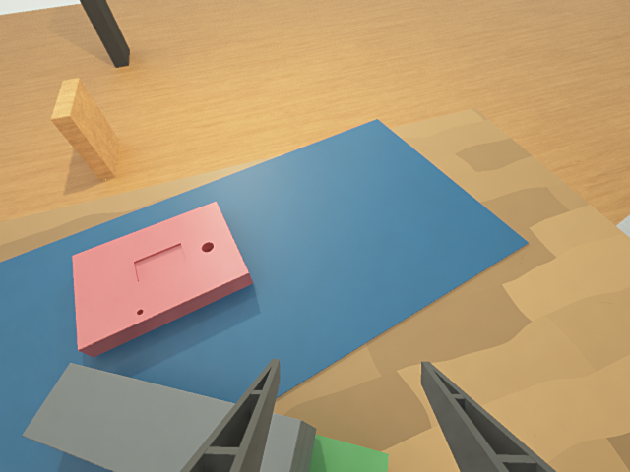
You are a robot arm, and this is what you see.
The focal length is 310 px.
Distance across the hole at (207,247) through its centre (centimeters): 1.3
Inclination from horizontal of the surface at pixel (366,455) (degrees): 0
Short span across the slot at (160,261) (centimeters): 2.7
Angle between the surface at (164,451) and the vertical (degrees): 78
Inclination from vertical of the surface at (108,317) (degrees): 90
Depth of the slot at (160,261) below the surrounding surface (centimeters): 0.3
